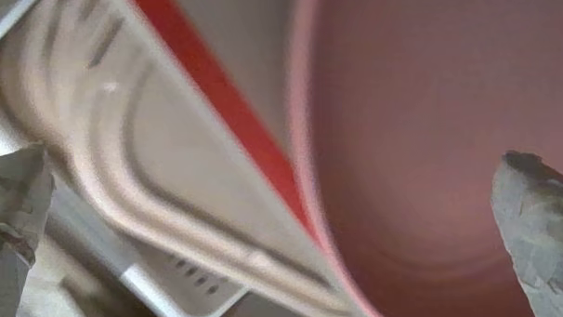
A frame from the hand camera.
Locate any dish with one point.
(512, 76)
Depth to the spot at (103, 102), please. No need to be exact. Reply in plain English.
Looking through the camera, the spot at (103, 102) is about 10 inches away.
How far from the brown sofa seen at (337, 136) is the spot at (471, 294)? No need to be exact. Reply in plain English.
This photo doesn't show any brown sofa.
